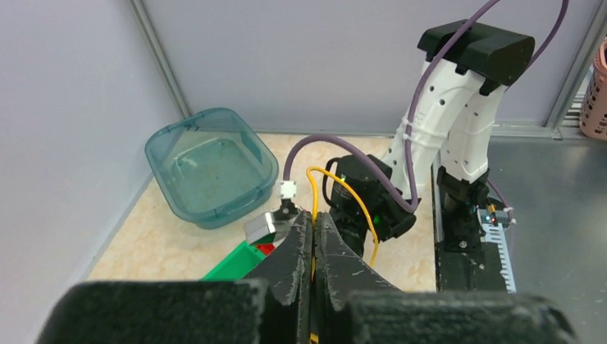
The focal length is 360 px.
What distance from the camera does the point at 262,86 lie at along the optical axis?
0.987 metres

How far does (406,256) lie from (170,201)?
49.7 cm

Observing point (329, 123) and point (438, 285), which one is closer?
point (438, 285)

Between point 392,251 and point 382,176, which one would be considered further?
point 392,251

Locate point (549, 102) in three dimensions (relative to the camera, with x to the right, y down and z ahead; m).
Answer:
(0.598, -0.169, 0.836)

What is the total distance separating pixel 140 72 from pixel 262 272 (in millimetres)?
962

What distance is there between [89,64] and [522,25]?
0.924 m

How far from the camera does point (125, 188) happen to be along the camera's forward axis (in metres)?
0.886

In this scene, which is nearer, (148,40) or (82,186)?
(82,186)

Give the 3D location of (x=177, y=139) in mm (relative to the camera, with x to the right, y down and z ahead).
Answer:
(-344, -89, 977)

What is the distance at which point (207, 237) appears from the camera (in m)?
0.782

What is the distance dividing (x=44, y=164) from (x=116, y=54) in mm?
307

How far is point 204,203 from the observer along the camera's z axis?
854 mm

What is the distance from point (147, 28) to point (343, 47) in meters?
0.496

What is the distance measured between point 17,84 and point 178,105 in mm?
466

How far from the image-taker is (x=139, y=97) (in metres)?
0.917

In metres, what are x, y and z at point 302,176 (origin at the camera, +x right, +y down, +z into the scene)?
(-0.003, 0.012, 0.875)

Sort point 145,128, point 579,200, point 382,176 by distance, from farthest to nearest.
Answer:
point 145,128 → point 579,200 → point 382,176

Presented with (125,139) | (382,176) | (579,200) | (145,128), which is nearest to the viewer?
(382,176)

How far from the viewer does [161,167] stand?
2.884ft

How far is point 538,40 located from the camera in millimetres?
744

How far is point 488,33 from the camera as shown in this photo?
1.430 feet

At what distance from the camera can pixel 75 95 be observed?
73.9 cm
